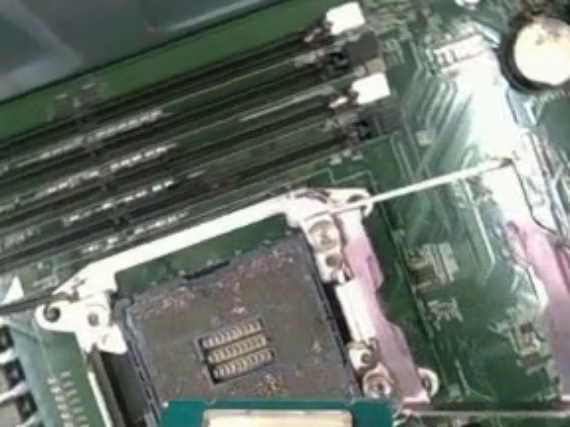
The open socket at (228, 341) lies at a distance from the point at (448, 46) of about 0.11 m.
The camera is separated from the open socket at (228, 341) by 0.23 m.
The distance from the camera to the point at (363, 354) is 0.23 m.
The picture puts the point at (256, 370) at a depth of 0.23 m.
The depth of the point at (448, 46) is 0.23 m.
